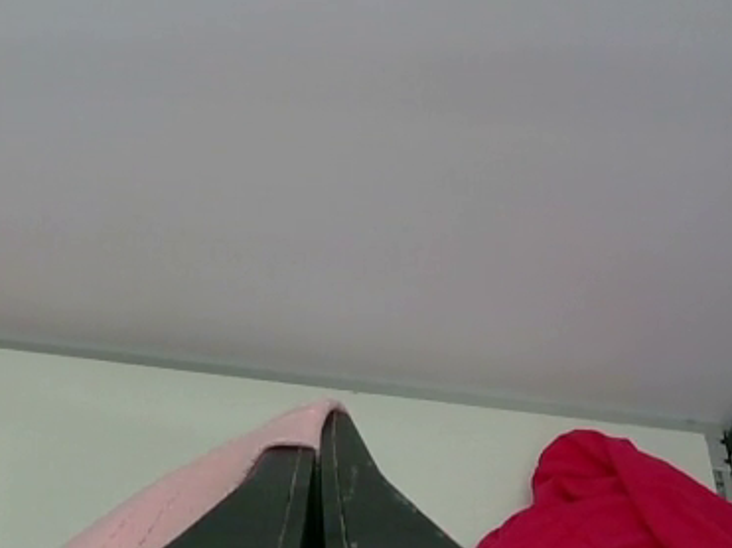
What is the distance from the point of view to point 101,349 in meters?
1.008

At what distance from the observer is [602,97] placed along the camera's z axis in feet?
2.339

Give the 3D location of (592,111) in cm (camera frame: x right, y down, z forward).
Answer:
(20.4, -14.6, 72.1)

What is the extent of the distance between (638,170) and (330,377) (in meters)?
0.435

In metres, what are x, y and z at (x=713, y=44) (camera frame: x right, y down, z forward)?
(0.289, -0.191, 0.673)

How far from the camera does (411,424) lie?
34.85 inches

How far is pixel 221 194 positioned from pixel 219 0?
20.4 cm

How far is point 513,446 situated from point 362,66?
44.0cm

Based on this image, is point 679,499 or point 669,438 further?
point 669,438

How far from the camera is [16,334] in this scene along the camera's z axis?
1021 millimetres

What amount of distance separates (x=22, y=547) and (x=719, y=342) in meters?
0.761

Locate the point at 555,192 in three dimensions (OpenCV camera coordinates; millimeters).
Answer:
(184, -79, 772)

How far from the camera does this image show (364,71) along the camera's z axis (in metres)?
0.735

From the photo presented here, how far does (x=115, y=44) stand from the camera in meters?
0.759

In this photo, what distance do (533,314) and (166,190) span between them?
426 mm

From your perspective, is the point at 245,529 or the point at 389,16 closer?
the point at 245,529

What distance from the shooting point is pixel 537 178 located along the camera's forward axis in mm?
767

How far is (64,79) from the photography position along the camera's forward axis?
0.791 m

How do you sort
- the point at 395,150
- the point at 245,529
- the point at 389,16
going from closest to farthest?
the point at 245,529
the point at 389,16
the point at 395,150

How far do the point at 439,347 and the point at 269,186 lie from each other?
27.3cm

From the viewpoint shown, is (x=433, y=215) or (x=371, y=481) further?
(x=433, y=215)

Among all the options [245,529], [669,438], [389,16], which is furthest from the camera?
[669,438]

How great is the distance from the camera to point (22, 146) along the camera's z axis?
2.779 ft
